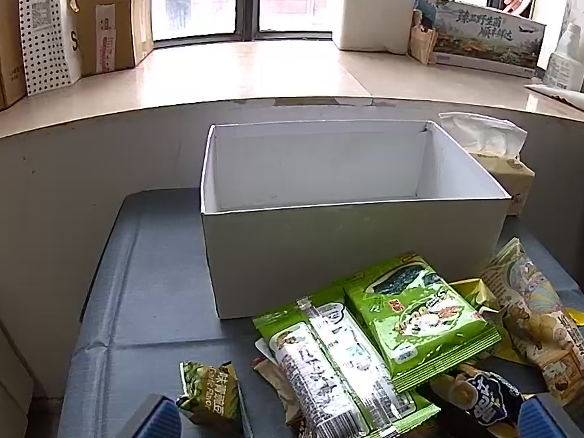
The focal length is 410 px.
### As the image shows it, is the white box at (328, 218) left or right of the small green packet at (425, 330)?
left

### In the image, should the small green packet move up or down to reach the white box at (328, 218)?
up

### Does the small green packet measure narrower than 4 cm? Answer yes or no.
no

